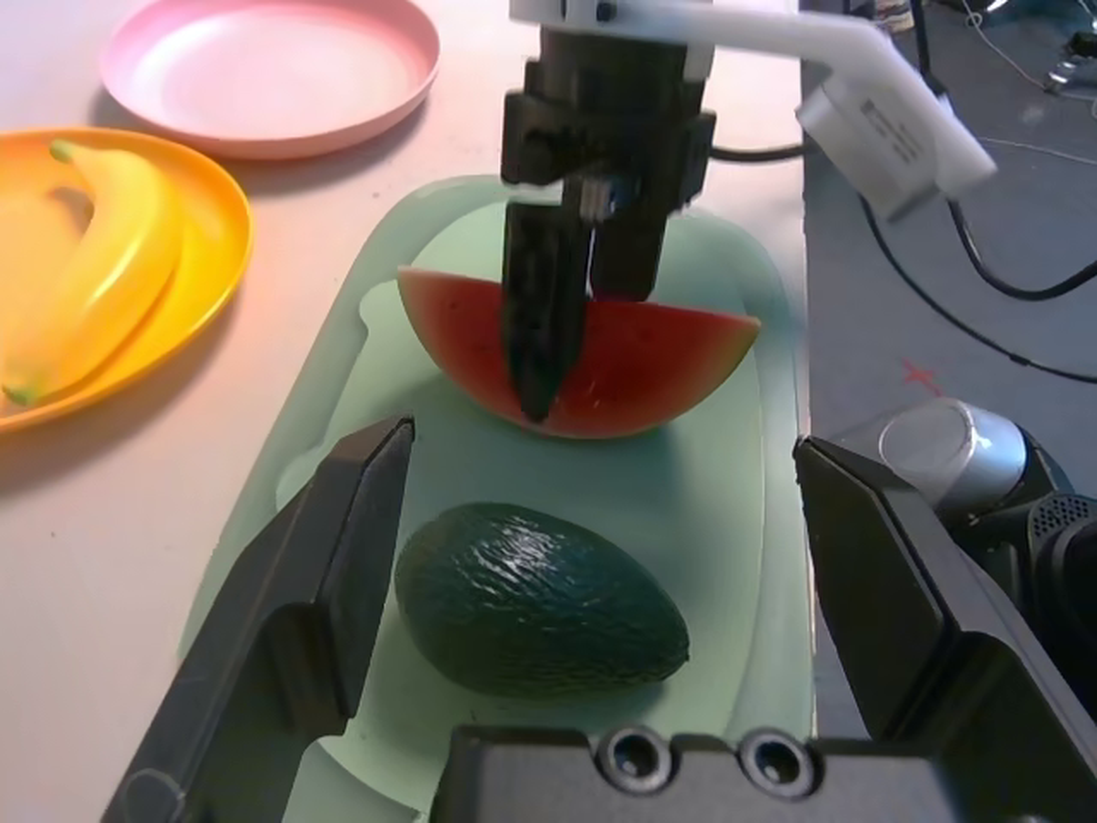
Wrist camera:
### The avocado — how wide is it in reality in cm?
4.7

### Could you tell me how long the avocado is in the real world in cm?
7.2

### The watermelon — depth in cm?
20.9

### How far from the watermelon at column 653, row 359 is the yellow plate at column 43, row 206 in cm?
31.0

